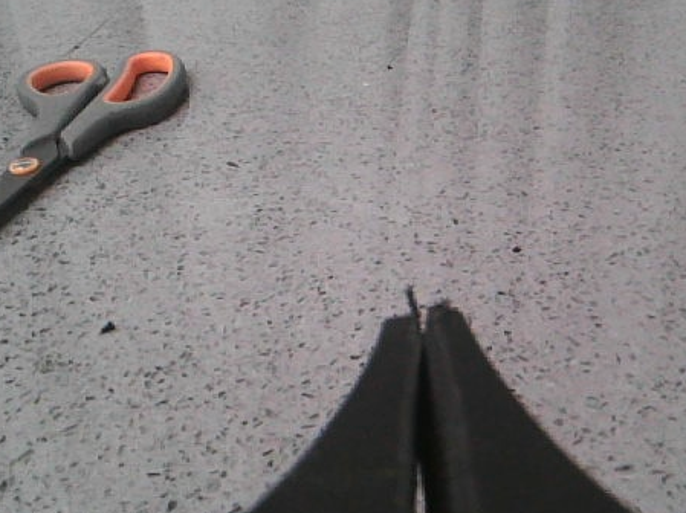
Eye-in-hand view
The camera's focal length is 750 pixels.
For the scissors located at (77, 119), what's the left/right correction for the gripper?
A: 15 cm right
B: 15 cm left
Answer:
B
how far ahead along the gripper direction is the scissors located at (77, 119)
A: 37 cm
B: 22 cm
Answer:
B
